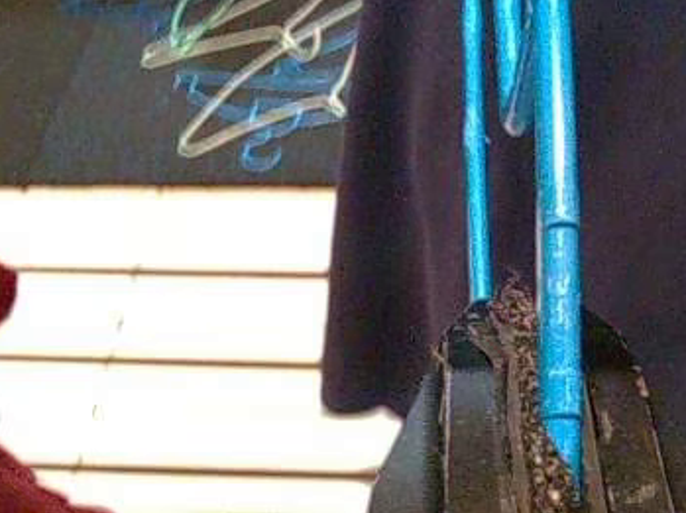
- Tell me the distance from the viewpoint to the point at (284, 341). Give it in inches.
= 37.2
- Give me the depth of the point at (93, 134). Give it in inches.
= 45.0
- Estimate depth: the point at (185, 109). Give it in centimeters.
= 114.7
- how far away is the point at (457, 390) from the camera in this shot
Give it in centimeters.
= 8.2
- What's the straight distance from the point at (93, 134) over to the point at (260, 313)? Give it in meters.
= 0.381
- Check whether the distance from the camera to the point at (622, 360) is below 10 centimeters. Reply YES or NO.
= YES
